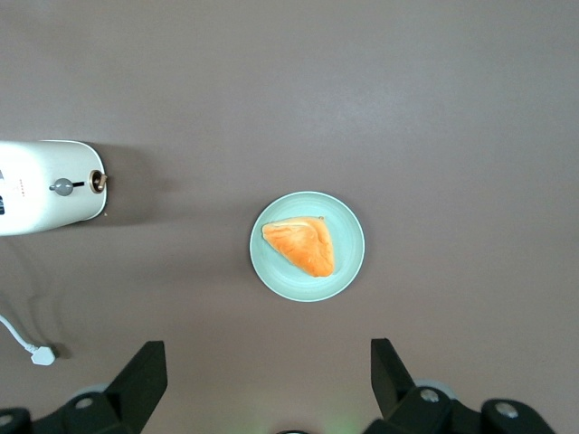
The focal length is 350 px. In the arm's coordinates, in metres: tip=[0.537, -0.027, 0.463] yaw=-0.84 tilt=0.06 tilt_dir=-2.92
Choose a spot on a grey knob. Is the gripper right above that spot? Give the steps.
Grey knob: pixel (63, 187)
Going straight down, the gripper lands at: (296, 200)
Gap right in the image ≈ -0.315 m
Gap up in the image ≈ 0.044 m
Image right, in the arm's axes = (cos(yaw), sin(yaw)) = (cos(-0.84), sin(-0.84)) = (0.667, -0.745)
Image up, in the arm's axes = (-sin(yaw), cos(yaw)) = (0.745, 0.667)
Move = gap right × image right + gap up × image up = -0.315 × (0.667, -0.745) + 0.044 × (0.745, 0.667) = (-0.177, 0.264) m
Target = tip + move = (0.537, -0.027) + (-0.177, 0.264) = (0.360, 0.237) m
Length of the move = √((-0.177)² + 0.264²) = 0.318 m
Lined up (within 0.02 m)? 0.318 ≥ 0.02, so no
